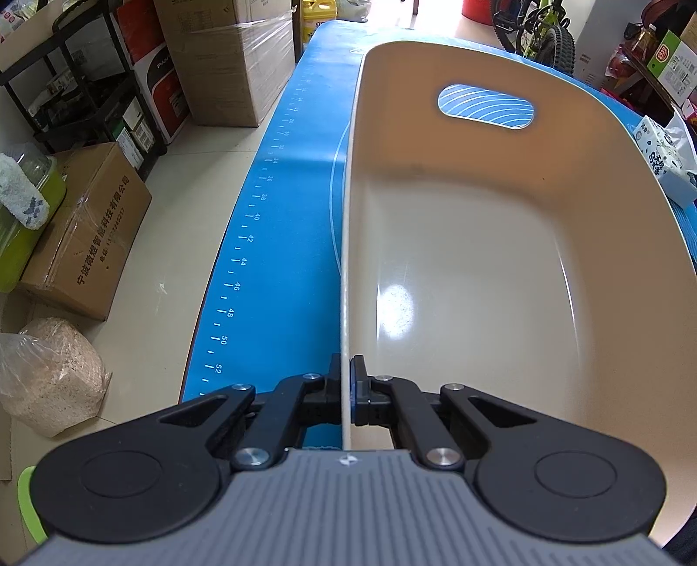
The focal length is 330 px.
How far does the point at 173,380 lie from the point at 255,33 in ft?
2.962

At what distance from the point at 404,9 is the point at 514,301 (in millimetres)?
2098

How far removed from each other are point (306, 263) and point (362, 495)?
0.628 feet

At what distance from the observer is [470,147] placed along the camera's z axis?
0.234 m

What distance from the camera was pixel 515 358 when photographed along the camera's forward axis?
0.649 ft

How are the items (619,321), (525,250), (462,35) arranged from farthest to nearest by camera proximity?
(462,35)
(525,250)
(619,321)

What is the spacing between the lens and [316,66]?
33.5cm

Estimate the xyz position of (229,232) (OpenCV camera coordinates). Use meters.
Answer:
(-0.093, -0.040, 0.237)

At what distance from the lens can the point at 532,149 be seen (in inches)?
8.84

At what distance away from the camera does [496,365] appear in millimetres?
196

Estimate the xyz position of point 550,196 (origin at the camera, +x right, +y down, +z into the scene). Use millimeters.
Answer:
(181, -80, 247)

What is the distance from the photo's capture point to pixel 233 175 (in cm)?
84.0

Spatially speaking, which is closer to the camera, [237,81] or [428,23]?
[237,81]

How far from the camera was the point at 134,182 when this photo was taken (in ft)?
2.271

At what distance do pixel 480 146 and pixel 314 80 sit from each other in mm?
212

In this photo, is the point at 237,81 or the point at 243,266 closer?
the point at 243,266

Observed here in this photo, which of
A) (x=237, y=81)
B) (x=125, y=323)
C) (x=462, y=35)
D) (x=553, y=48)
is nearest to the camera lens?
(x=553, y=48)

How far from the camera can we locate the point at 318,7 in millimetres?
963

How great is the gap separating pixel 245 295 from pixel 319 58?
0.325 metres

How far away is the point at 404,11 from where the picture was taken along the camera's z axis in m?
1.419

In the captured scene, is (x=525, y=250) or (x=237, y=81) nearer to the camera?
(x=525, y=250)

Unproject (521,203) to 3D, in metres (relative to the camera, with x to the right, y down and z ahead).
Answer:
(0.151, -0.072, 0.252)

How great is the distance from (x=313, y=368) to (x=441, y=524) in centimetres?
16.5
